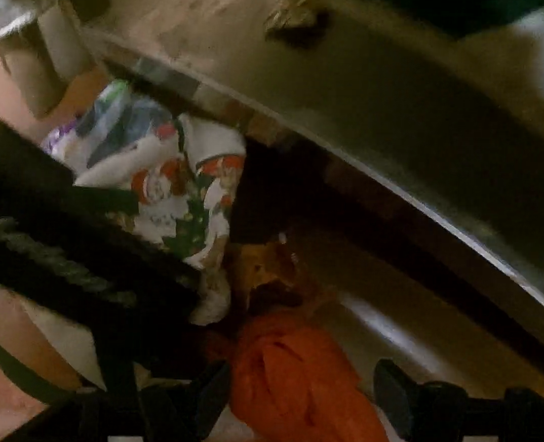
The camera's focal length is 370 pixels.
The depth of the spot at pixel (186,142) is 23.0cm.
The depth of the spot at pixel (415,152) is 15.7cm.
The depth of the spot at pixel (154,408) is 7.7cm.
